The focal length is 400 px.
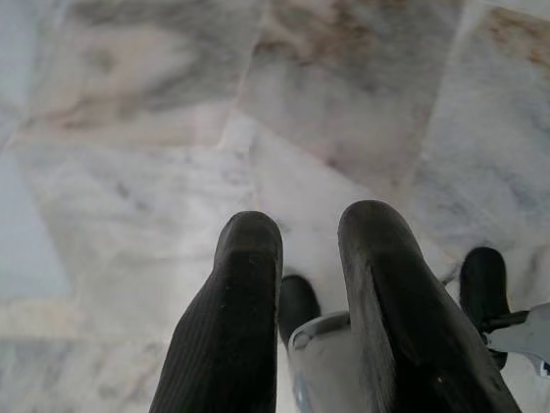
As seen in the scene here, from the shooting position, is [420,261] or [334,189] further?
[334,189]

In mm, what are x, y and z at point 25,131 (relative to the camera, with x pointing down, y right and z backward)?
(-120, -402, -650)

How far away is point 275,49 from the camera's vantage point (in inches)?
25.64

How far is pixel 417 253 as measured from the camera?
83mm

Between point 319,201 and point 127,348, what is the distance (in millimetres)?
389

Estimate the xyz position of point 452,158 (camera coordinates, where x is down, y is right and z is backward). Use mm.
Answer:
(-79, 291, -643)

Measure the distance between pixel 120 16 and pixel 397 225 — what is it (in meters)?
0.701

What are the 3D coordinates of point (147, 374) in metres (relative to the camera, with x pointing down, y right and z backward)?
(0.271, -0.205, -0.642)

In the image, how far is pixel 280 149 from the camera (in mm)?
646

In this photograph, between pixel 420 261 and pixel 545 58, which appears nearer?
pixel 420 261

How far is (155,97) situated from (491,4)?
57.8 cm

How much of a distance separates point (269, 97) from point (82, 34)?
1.051ft

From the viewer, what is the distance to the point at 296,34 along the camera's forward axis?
0.652 metres

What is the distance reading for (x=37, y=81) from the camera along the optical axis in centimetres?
65.2

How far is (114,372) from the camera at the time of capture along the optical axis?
0.642 metres

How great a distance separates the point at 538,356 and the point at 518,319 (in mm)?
60

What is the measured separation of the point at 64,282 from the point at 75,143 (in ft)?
0.734

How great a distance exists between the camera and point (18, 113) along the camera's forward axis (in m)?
0.650

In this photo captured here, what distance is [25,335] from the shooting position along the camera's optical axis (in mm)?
644

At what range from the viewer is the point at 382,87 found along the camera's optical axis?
2.123 feet

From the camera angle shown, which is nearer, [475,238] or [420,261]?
[420,261]
